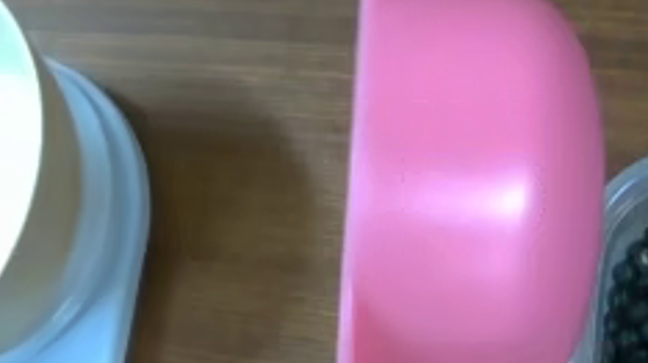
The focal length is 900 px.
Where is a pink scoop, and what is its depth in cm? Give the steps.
Location: (474, 126)
Edge pixels: (350, 195), (599, 212)
Apparent span = sqrt((599 - 350)**2 + (212 - 195)**2) = 250 px
Actual span ~ 3.1 cm
Distance from the camera = focal length * actual span / apparent span = 900 * 3.1 / 250 = 11.2 cm
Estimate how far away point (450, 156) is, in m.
0.105
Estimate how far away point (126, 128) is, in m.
0.381
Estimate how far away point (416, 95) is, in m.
0.107
